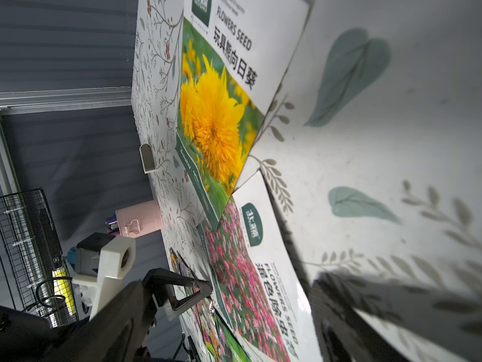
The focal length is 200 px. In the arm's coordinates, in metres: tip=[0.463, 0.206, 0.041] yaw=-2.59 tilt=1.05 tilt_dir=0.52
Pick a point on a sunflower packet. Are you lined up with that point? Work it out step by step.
Sunflower packet: pixel (239, 36)
Going straight down, the gripper lands at: (285, 263)
Error right in the picture: about -0.046 m
Error up in the picture: about 0.103 m
Picture right, in the arm's axes = (cos(yaw), sin(yaw)) = (cos(-2.59), sin(-2.59)) = (-0.852, -0.524)
Picture up, in the arm's axes = (-sin(yaw), cos(yaw)) = (0.524, -0.852)
Move = error right * picture right + error up * picture up = -0.046 * (-0.852, -0.524) + 0.103 * (0.524, -0.852) = (0.093, -0.064) m
Goal = tip + move = (0.463, 0.206) + (0.093, -0.064) = (0.556, 0.142) m
Length of the move = sqrt(0.093^2 + (-0.064)^2) = 0.113 m
Lined up (within 0.02 m)? 0.113 >= 0.02, so no
